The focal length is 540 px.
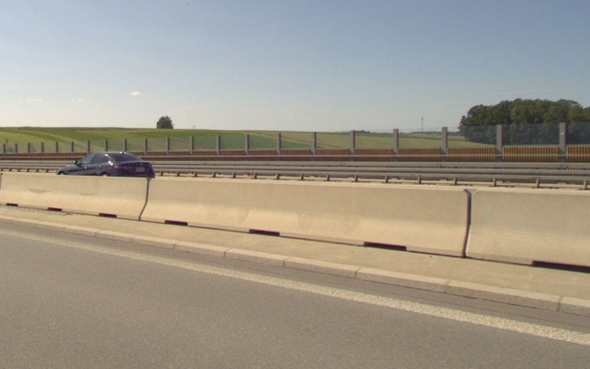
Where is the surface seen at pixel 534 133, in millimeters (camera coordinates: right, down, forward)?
(8419, -1808, 20523)

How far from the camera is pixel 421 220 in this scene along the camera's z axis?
734cm

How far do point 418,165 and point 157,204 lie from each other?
14666 millimetres

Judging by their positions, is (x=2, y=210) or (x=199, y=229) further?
(x=2, y=210)

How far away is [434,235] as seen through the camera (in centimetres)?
720

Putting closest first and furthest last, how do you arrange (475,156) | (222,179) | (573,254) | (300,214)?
(573,254), (300,214), (222,179), (475,156)

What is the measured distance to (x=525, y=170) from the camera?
2060cm

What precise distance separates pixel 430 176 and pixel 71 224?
50.3ft

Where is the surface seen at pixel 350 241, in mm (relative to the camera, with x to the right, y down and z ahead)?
(746, 757, 7785)

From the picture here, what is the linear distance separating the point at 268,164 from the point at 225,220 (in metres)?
17.6

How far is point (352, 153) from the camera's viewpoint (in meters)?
24.4

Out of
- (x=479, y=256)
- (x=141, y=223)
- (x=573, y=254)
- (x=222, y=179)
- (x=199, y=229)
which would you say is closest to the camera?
(x=573, y=254)

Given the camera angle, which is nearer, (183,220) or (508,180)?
(183,220)

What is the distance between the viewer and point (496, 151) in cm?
2142

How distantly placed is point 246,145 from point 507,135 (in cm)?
1222

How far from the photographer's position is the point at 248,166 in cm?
2741

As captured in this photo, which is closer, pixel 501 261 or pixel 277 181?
pixel 501 261

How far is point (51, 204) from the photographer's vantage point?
12127 mm

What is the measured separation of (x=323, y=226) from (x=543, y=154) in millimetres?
14779

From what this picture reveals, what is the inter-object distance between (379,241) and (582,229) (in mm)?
2310

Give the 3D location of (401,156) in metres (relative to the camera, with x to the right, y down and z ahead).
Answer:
(4.33, -1.15, 23.07)

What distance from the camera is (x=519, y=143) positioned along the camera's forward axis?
2061 centimetres

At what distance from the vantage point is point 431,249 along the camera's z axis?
23.5ft
